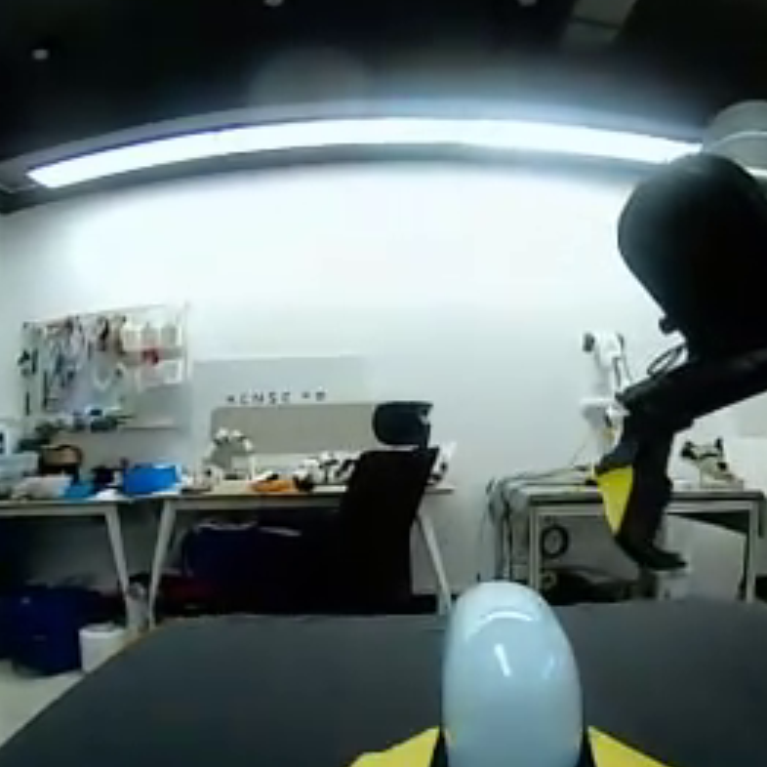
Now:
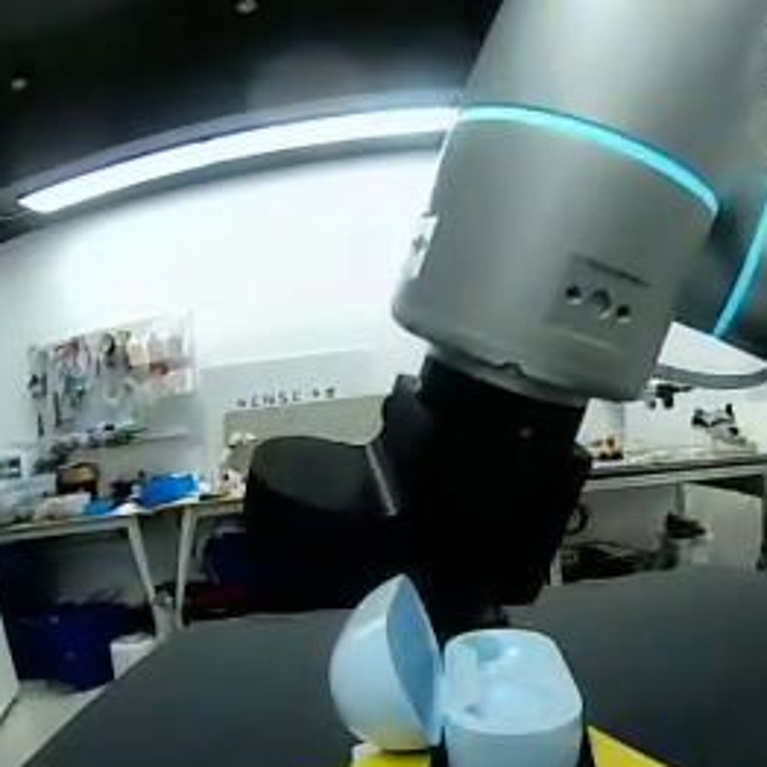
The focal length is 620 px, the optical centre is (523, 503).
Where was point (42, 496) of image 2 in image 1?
[23, 474]
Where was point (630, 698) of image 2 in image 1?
[626, 711]
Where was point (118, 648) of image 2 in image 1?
[87, 636]
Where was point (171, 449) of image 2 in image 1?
[156, 439]
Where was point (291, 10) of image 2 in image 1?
[321, 7]
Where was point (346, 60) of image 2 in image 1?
[368, 64]
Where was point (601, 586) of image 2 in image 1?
[590, 610]
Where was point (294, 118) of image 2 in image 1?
[310, 117]
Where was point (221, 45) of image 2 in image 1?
[245, 37]
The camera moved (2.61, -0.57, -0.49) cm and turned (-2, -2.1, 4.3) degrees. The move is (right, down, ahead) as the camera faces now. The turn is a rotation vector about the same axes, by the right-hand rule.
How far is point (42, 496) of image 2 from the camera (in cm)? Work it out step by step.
In image 1: (23, 474)
Lens distortion: too large to triangulate
Estimated depth ~ 256.6 cm
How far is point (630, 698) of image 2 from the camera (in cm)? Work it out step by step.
In image 1: (626, 711)
Lens distortion: too large to triangulate
Estimated depth ~ 41.3 cm
